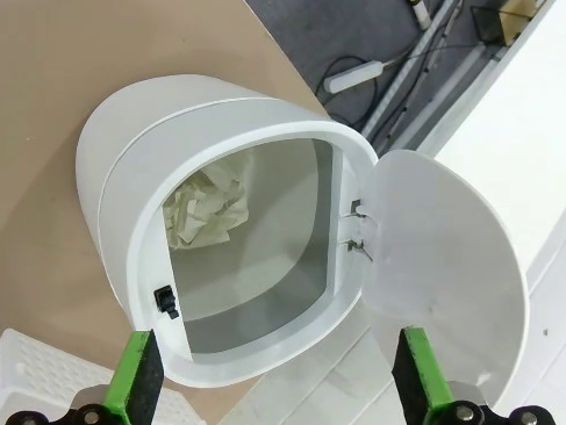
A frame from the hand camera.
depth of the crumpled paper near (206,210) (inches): 11
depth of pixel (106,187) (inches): 7
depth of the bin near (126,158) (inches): 7
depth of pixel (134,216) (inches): 6
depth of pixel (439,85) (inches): 73
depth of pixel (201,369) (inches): 8
